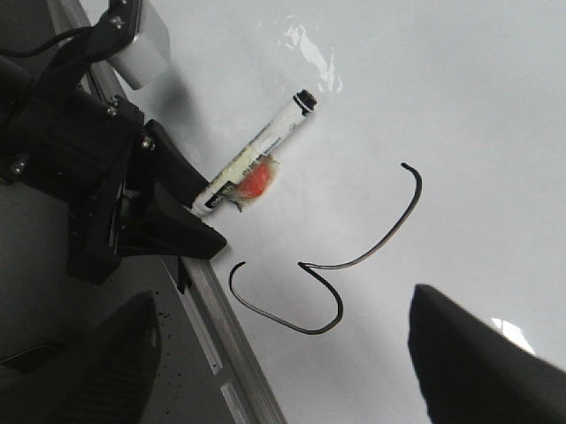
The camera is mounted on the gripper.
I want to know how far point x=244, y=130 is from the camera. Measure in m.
About 0.33 m.

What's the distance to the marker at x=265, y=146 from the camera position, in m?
The camera is 0.29 m from the marker at x=265, y=146.

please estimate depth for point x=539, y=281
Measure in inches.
Looks like 9 in.

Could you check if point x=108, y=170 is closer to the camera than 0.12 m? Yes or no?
no

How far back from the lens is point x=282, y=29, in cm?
32 cm, roughly.

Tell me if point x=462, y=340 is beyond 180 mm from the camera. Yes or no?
no

